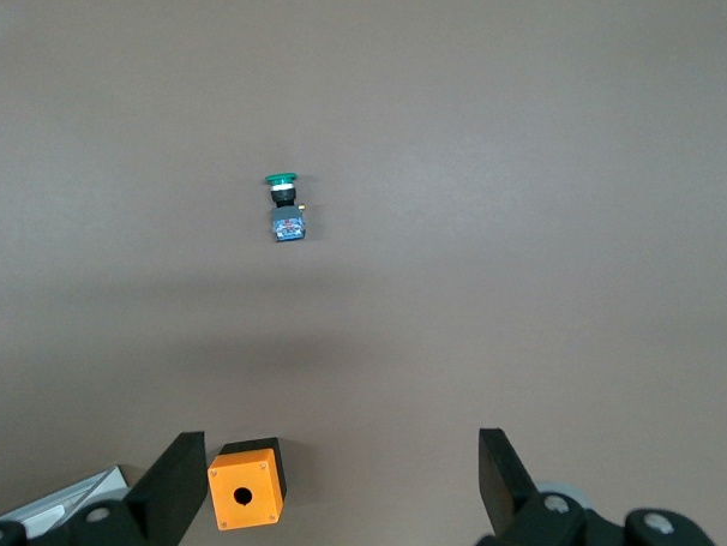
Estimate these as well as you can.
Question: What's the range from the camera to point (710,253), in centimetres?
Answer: 56.8

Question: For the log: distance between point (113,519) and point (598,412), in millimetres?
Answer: 620

